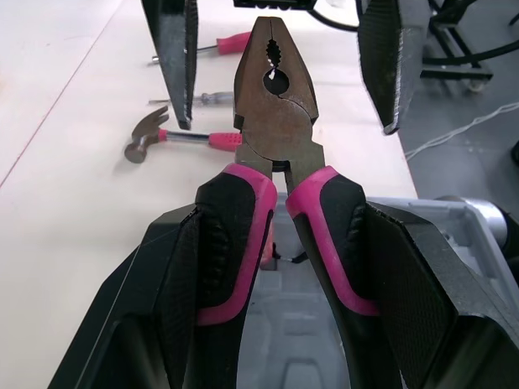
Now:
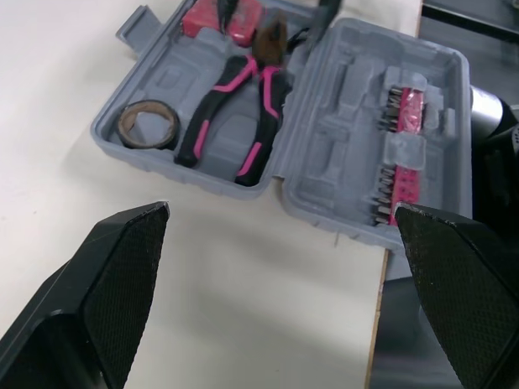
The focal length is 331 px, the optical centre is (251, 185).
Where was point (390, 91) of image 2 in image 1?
hidden
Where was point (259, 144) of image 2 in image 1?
out of view
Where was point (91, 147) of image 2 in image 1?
out of view
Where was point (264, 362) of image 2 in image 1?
out of view
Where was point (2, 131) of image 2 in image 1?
out of view
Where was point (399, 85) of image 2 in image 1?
hidden
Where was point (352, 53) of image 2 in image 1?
hidden
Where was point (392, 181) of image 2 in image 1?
out of view
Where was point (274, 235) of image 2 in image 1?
out of view
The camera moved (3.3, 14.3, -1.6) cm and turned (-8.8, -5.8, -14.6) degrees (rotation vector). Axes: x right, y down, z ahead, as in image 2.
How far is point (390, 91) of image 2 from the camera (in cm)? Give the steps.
Same point in image 1: hidden, so can't triangulate
Estimated depth ≈ 26.3 cm
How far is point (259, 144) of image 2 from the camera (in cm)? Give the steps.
Same point in image 1: out of view, so can't triangulate
Estimated depth ≈ 22.0 cm
